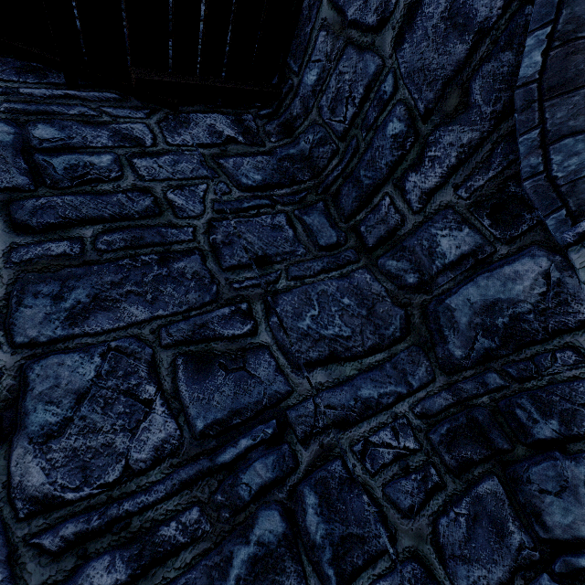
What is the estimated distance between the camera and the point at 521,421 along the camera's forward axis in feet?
7.06

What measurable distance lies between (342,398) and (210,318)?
1143 mm

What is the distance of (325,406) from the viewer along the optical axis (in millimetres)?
2113

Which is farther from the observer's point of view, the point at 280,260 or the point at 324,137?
the point at 324,137

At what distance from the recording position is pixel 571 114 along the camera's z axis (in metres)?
1.49

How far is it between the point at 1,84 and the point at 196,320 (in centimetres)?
271

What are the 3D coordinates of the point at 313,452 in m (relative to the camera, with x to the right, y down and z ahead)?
(0.14, 1.05, 1.93)

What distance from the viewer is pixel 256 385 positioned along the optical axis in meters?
2.02

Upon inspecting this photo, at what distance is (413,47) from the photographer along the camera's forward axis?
213 centimetres

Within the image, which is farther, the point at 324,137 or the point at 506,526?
the point at 324,137

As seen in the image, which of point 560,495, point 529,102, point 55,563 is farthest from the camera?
point 560,495

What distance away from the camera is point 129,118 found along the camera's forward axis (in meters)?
2.82

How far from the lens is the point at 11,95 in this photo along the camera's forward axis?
2486mm

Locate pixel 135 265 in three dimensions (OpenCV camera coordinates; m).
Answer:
(-1.15, -0.20, 2.14)

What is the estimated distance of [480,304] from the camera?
2193 mm

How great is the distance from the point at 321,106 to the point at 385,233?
5.01ft

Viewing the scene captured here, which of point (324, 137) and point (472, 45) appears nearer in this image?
point (472, 45)

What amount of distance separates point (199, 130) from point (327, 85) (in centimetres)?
138

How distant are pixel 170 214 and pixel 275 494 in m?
2.20

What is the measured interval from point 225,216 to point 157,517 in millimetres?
2177

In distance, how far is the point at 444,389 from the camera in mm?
2430

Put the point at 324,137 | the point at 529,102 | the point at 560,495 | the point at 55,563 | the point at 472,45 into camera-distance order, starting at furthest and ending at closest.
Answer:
the point at 324,137, the point at 560,495, the point at 472,45, the point at 529,102, the point at 55,563

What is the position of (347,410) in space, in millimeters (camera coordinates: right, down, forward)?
(407, 871, 2152)
